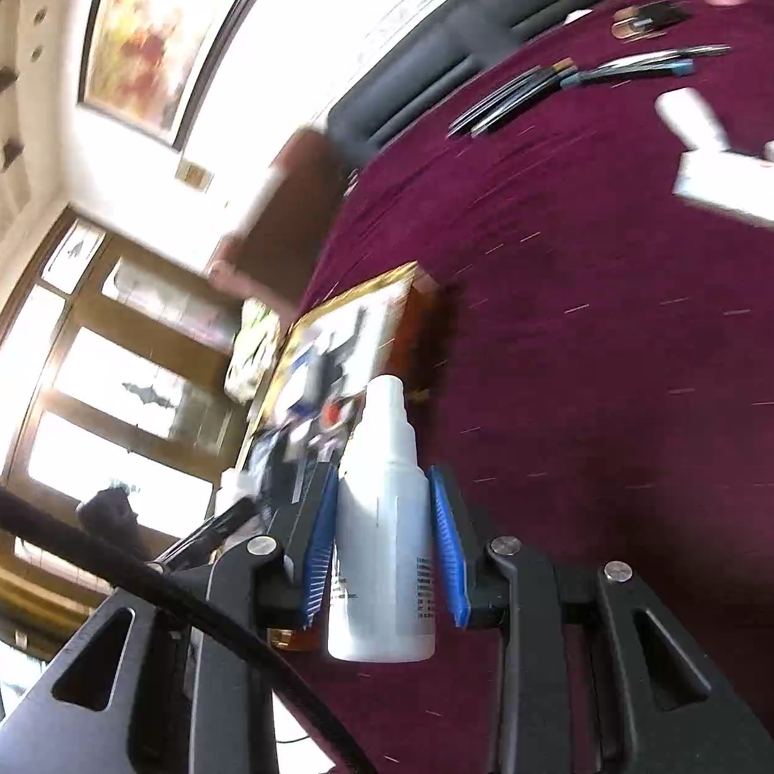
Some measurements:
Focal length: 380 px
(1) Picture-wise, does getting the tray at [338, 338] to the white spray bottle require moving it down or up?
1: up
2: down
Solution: 2
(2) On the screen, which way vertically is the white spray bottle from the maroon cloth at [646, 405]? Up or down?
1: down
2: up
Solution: 1
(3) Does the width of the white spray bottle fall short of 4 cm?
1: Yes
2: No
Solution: 1
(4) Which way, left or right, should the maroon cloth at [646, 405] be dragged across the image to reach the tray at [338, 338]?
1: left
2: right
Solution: 1
